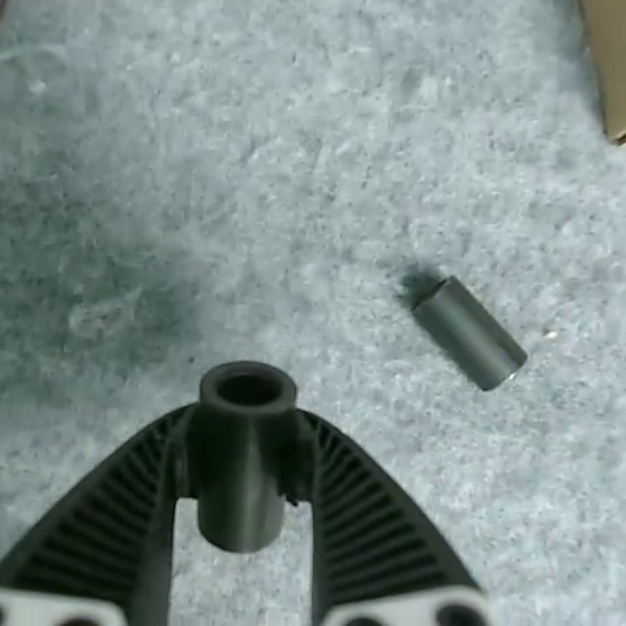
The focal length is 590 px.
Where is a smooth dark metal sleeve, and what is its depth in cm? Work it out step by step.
Location: (450, 313)
Endpoints: (430, 292), (509, 377)
Span in pixels = √((509 - 430)² + (377 - 292)²) = 116 px
Real span ≈ 3.4 cm
Depth = focal length × real span / span in pixels = 590 × 3.4 / 116 = 17.3 cm
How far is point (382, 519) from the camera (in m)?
0.092
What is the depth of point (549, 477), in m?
0.186
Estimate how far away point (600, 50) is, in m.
0.202
